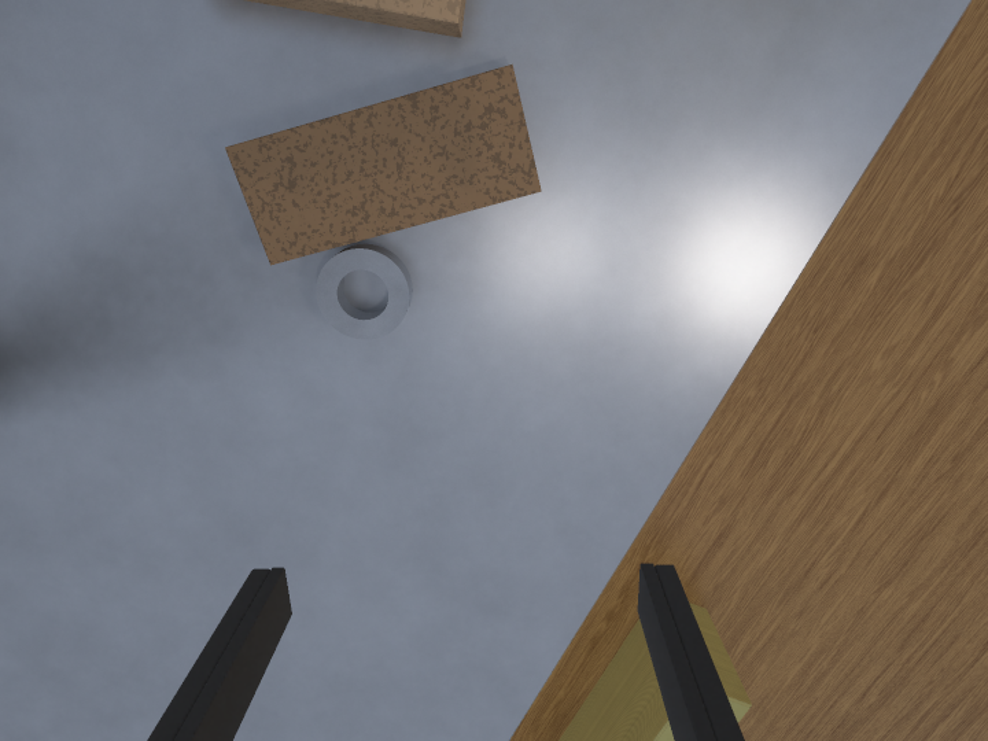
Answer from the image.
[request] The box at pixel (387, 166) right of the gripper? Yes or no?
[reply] no
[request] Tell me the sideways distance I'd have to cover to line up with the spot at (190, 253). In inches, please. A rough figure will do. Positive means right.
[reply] -8
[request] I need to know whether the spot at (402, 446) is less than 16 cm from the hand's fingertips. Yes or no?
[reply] no
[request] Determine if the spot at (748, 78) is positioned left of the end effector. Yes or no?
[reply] no
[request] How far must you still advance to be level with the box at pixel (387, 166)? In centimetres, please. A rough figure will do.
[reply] 28
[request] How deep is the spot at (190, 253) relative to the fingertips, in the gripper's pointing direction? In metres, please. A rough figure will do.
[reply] 0.30
